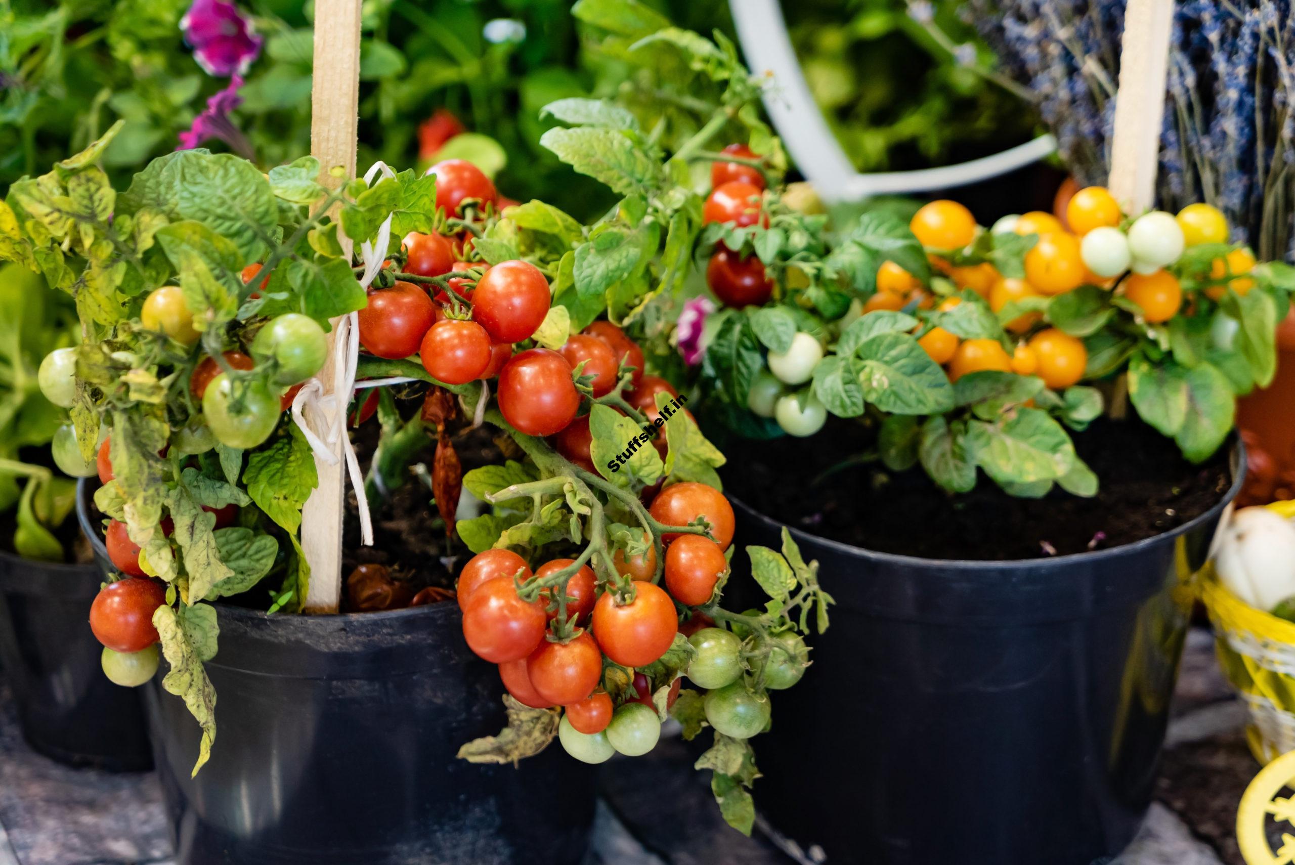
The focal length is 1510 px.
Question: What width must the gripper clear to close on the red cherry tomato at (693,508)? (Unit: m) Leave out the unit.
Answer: 0.032

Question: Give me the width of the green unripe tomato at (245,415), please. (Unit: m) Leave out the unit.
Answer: 0.025

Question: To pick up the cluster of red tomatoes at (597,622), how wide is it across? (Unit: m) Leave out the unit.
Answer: 0.097

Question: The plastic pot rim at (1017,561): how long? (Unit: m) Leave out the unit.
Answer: 0.204

